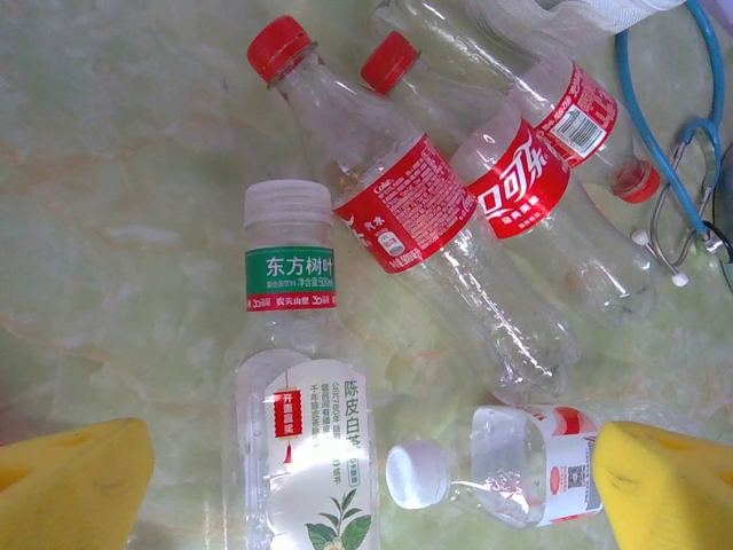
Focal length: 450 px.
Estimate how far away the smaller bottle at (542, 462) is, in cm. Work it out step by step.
Physical size ≈ 6.2 cm
Opposite edges: (541, 405), (545, 525)
Size in the image = √((545 − 541)² + (525 − 405)²) = 120 px
Depth = focal length × physical size / size in the image = 450 × 6.2 / 120 = 23.2 cm
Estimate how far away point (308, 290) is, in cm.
19.3
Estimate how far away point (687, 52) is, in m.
0.46
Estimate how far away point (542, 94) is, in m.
0.27
